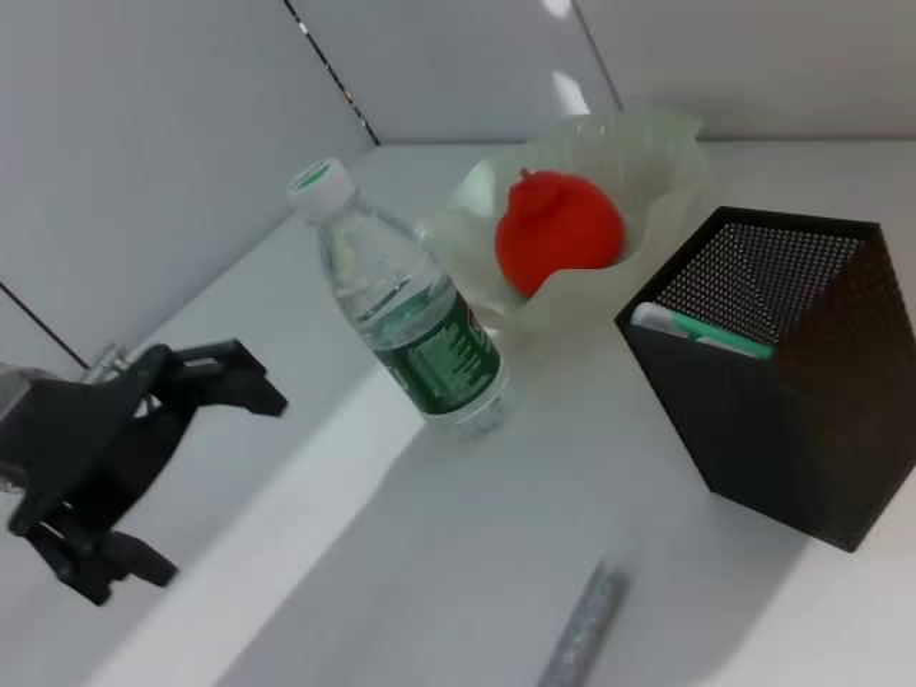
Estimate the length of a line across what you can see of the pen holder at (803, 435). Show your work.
Physical span ≈ 13.5 cm
Edges: (713, 213), (881, 512)
Span in pixels = √((881 - 713)² + (512 - 213)²) = 343 px
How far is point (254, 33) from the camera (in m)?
0.895
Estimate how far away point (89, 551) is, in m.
0.375
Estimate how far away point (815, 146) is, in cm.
55.7
